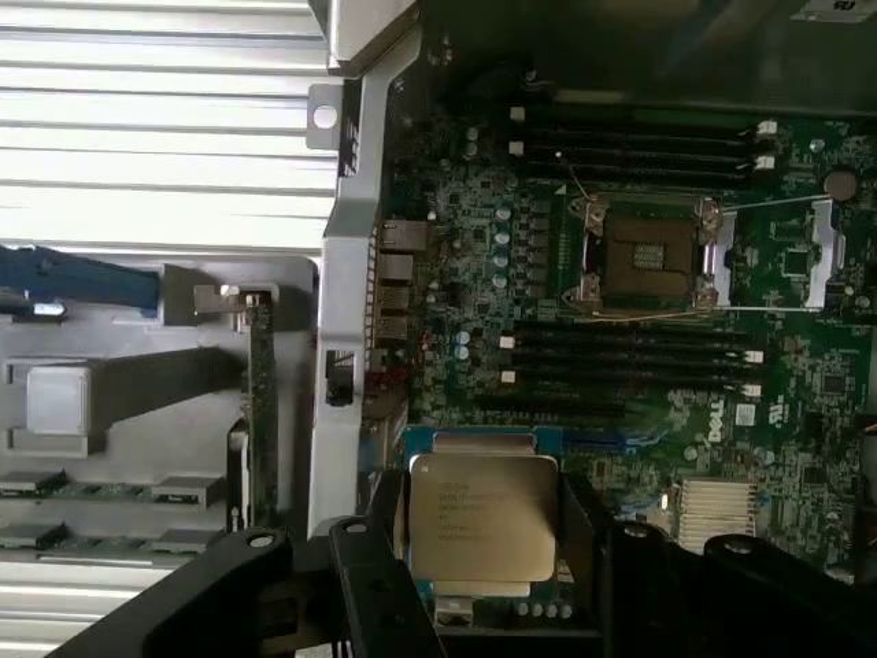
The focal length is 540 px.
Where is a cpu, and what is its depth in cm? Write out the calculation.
Location: (483, 518)
Edges: (481, 435), (481, 594)
Apparent span = 594 - 435 = 159 px
Real span: about 3.9 cm
Distance from the camera = focal length * real span / apparent span = 540 * 3.9 / 159 = 13.2 cm
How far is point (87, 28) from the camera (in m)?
0.360
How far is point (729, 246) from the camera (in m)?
0.323
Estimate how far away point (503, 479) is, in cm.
13.4
